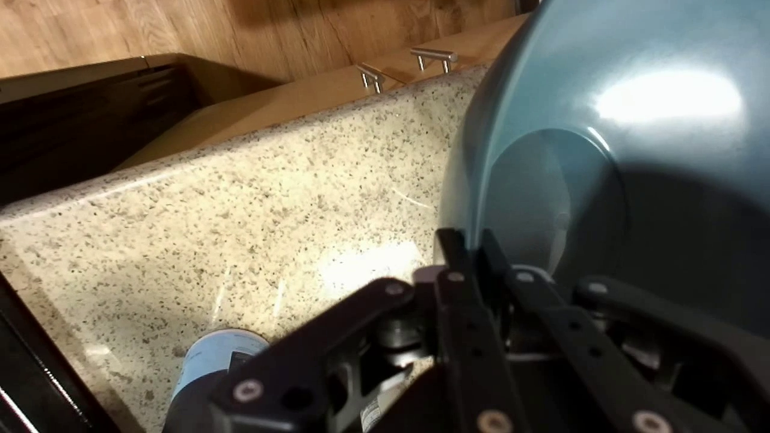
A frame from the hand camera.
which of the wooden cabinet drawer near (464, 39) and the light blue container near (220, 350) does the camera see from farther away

The wooden cabinet drawer

